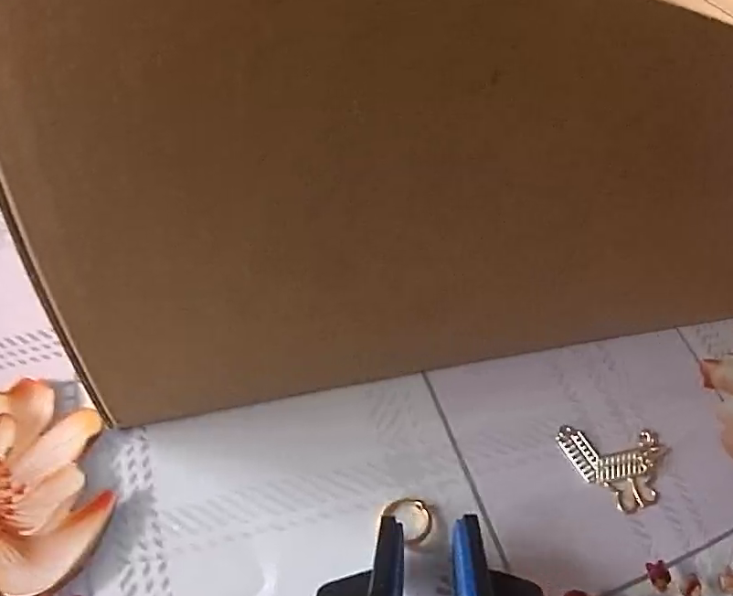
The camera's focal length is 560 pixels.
Quick one: depth of the spot at 476,256 (cm)? Answer in JSON. -> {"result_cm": 11.7}
For the spot at 114,31 and the spot at 184,346, whose distance to the camera is larger? Answer in JSON. -> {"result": "spot at 184,346"}
What depth would a depth sensor at the camera report for the spot at 600,270 (cm)? Answer in JSON. -> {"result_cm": 13.3}
What's the z-distance of the spot at 639,528 from the camera (cm)? Answer in JSON. -> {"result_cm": 12.2}
Quick one: depth of the spot at 387,312 (cm)? Answer in JSON. -> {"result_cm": 12.4}
Estimate the camera's range to the spot at 398,452. (in cm) Answer in JSON. -> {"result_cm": 13.3}
What's the length of the vector from the spot at 600,270 to the spot at 476,256 (cm)? Answer in JSON. -> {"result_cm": 3.8}
